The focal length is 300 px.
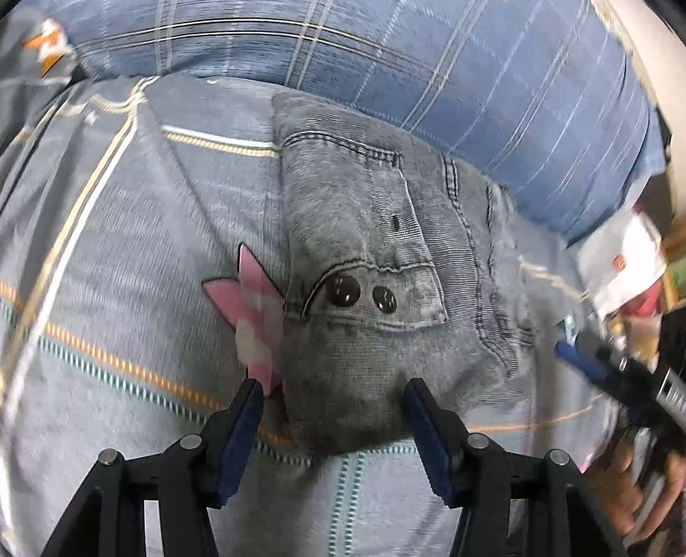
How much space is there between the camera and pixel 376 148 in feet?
0.59

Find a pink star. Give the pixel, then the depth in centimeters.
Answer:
(251, 306), 15.8 centimeters

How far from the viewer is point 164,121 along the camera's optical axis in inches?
7.51

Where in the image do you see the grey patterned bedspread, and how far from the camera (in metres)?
(93,277), 0.125 metres

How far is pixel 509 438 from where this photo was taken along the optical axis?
213mm

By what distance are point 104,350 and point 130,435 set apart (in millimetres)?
47

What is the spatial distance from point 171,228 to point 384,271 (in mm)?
129

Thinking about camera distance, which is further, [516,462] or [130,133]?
[130,133]

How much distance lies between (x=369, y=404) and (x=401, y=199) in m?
0.12

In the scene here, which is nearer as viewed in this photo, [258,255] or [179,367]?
[179,367]

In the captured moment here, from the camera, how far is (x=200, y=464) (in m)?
0.06

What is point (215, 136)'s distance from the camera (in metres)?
0.20

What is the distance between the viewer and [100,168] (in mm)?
150

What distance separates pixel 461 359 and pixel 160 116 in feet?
0.96

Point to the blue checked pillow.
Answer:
(429, 66)

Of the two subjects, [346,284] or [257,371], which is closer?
[346,284]

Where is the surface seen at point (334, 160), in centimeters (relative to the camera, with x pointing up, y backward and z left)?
(6.7, -15.8, 0.5)

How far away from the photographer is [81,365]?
0.345 ft

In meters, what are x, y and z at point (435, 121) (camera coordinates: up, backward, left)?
(0.207, -0.335, -0.121)

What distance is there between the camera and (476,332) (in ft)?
0.53
